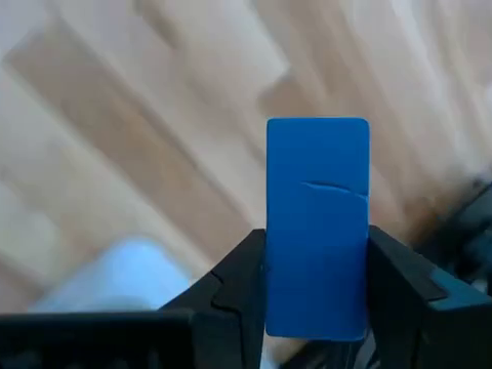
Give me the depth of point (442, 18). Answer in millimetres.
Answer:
around 235 mm
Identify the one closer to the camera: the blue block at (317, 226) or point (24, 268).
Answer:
the blue block at (317, 226)
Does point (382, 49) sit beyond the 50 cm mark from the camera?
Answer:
nope
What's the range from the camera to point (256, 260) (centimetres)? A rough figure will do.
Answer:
around 8 cm
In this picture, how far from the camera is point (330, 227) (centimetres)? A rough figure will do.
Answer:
around 9 cm
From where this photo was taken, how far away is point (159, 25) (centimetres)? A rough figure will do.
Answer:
around 20 cm
